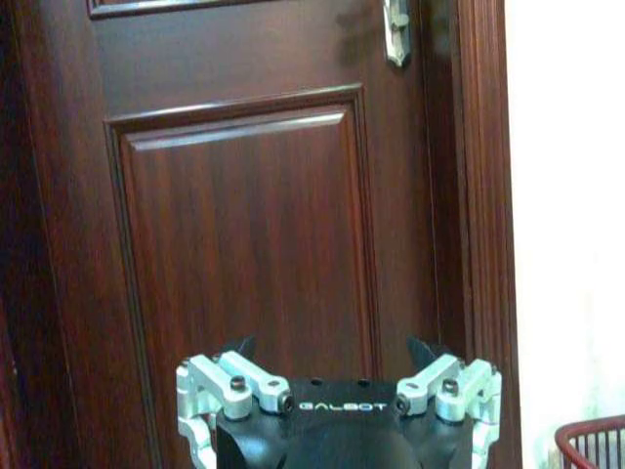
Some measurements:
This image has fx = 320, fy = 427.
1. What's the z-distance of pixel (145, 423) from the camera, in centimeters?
About 55.2 centimeters
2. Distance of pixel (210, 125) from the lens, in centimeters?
About 53.4 centimeters
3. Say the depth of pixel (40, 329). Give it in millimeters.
About 484 millimeters
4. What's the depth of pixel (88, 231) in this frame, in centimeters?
About 52.1 centimeters
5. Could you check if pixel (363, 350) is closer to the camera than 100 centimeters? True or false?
True
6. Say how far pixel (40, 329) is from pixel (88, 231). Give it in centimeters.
About 12.9 centimeters
